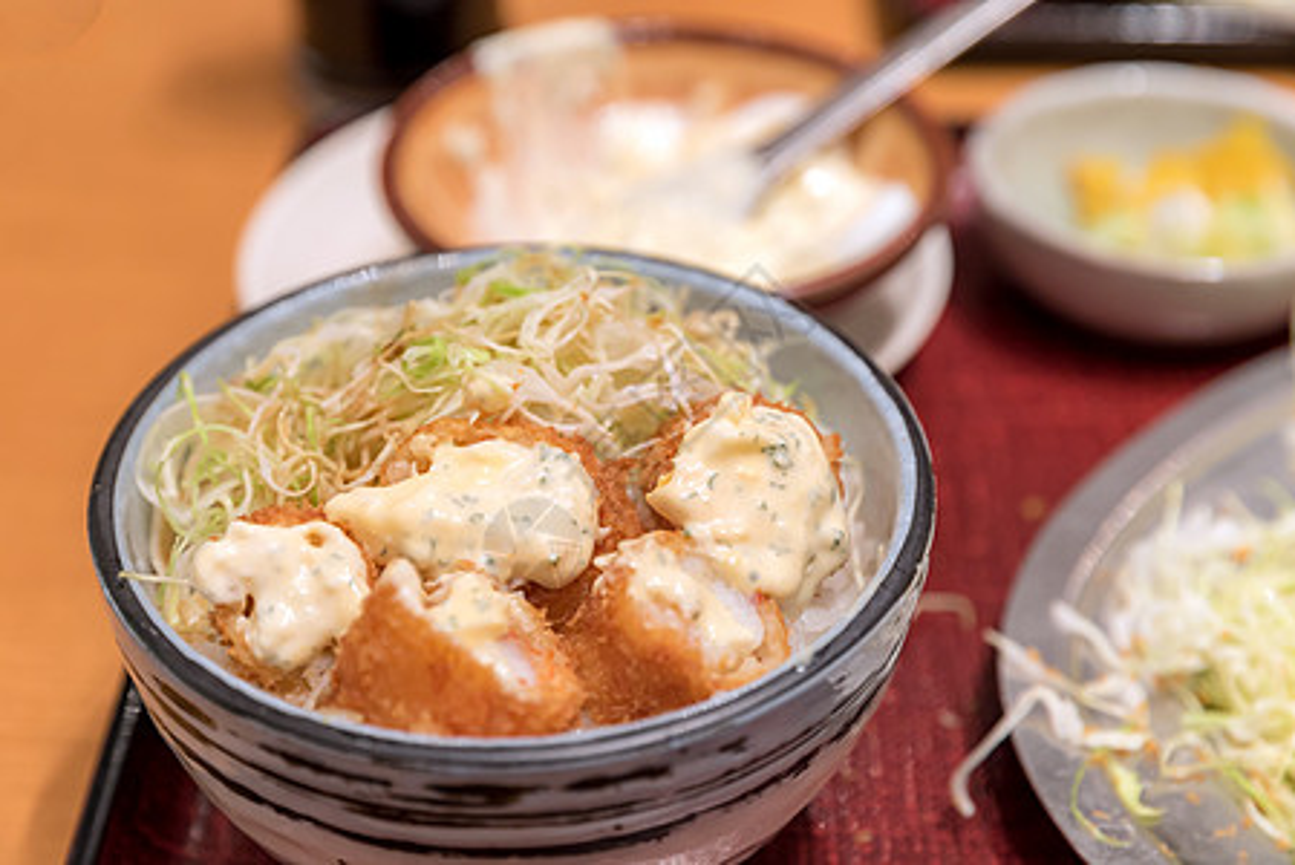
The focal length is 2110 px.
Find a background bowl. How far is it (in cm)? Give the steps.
Position in the image: (667, 79)
Opposite edges: (396, 131), (944, 136)
Span in pixels = sqrt((944 - 396)^2 + (136 - 131)^2) = 548 px
True span ≈ 14.6 cm
Depth = focal length * true span / span in pixels = 2110 * 14.6 / 548 = 56.2 cm
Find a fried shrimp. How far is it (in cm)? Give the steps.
Position in the image: (503, 506)
Opposite edges: (333, 500), (641, 529)
Span in pixels = sqrt((641 - 333)^2 + (529 - 500)^2) = 309 px
True span ≈ 5.2 cm
Depth = focal length * true span / span in pixels = 2110 * 5.2 / 309 = 35.5 cm
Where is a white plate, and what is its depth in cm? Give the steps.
Position in the image: (367, 232)
Opposite edges: (258, 209), (938, 307)
Span in pixels = sqrt((938 - 258)^2 + (307 - 209)^2) = 687 px
True span ≈ 17.6 cm
Depth = focal length * true span / span in pixels = 2110 * 17.6 / 687 = 54.1 cm
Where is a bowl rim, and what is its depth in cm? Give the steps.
Position in the image: (509, 748)
Opposite edges: (99, 580), (930, 546)
Span in pixels = sqrt((930 - 99)^2 + (580 - 546)^2) = 832 px
True span ≈ 13.1 cm
Depth = focal length * true span / span in pixels = 2110 * 13.1 / 832 = 33.2 cm
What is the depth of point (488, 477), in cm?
35.7
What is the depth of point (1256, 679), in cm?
41.9
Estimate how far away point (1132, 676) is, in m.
0.42
